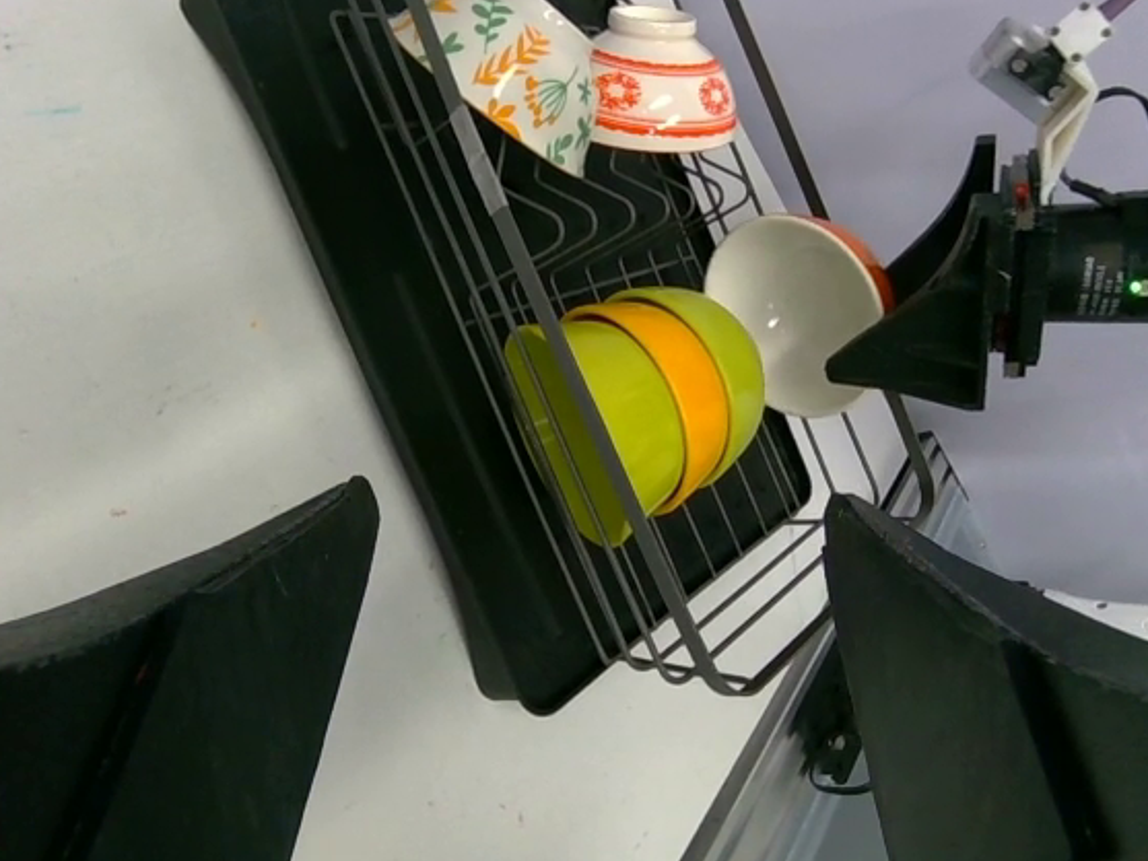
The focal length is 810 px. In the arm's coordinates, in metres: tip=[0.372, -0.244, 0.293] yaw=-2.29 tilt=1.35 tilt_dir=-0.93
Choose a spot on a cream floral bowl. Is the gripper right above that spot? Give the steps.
Cream floral bowl: pixel (520, 60)
Spot straight below the gripper: (183, 632)
Offset right in the image ≈ 0.050 m
Offset up in the image ≈ 0.238 m
Image right, in the arm's axes = (cos(yaw), sin(yaw)) = (cos(-2.29), sin(-2.29)) = (-0.659, -0.752)
Image up, in the arm's axes = (-sin(yaw), cos(yaw)) = (0.752, -0.659)
Move = offset right × image right + offset up × image up = 0.050 × (-0.659, -0.752) + 0.238 × (0.752, -0.659) = (0.146, -0.194) m
Goal = tip + move = (0.372, -0.244) + (0.146, -0.194) = (0.518, -0.438) m
Distance to move = √(0.146² + (-0.194)²) = 0.243 m
Lined up (within 0.02 m)? 0.243 ≥ 0.02, so no
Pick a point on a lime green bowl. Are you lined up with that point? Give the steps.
Lime green bowl: pixel (718, 328)
Spot straight below the gripper: (183, 632)
Offset right in the image ≈ 0.172 m
Offset up in the image ≈ 0.147 m
Image right, in the arm's axes = (cos(yaw), sin(yaw)) = (cos(-2.29), sin(-2.29)) = (-0.659, -0.752)
Image up, in the arm's axes = (-sin(yaw), cos(yaw)) = (0.752, -0.659)
Move = offset right × image right + offset up × image up = 0.172 × (-0.659, -0.752) + 0.147 × (0.752, -0.659) = (-0.003, -0.226) m
Goal = tip + move = (0.372, -0.244) + (-0.003, -0.226) = (0.369, -0.470) m
Distance to move = √((-0.003)² + (-0.226)²) = 0.226 m
Lined up (within 0.02 m)? 0.226 ≥ 0.02, so no
